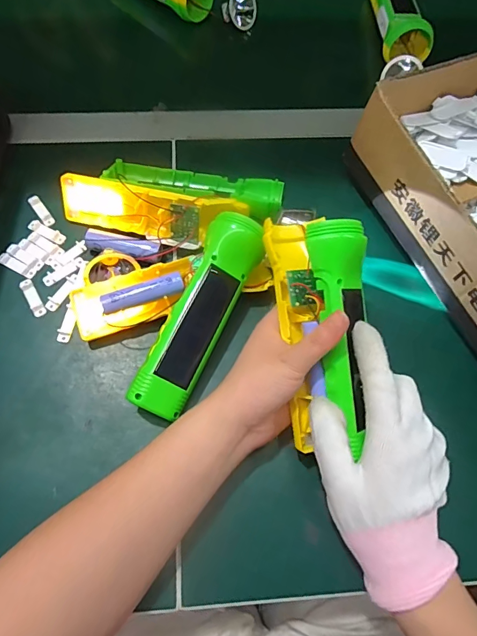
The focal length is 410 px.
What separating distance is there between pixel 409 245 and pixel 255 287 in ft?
0.469

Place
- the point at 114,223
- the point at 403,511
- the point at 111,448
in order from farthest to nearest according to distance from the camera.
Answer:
the point at 114,223 > the point at 111,448 > the point at 403,511

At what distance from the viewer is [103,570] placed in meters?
0.231

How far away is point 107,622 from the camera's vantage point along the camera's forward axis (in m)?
0.233

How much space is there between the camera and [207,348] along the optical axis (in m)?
0.310

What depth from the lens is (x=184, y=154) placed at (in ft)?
1.356

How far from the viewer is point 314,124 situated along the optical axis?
0.435 meters

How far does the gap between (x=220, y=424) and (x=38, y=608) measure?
132 mm

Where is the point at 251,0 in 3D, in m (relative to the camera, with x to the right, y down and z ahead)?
(0.015, -0.391, 0.488)

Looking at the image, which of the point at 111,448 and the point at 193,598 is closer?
the point at 193,598

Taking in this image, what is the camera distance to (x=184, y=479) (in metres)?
0.256

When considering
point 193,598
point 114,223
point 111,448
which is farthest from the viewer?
point 114,223

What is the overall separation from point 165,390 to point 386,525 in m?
0.160

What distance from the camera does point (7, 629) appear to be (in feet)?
0.694

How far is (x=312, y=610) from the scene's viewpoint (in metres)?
0.397

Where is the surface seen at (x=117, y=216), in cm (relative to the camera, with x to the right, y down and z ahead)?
(-11.0, -9.2, 36.4)

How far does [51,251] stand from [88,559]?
24.3cm

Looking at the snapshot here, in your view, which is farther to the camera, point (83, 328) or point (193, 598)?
point (83, 328)

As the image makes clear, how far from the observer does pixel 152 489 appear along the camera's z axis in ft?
0.824

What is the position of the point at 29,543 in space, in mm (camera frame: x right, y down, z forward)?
(-118, 127, 235)

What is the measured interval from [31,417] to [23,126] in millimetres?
300

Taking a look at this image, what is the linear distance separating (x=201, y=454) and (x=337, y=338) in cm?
11.1

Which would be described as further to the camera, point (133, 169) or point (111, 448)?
point (133, 169)
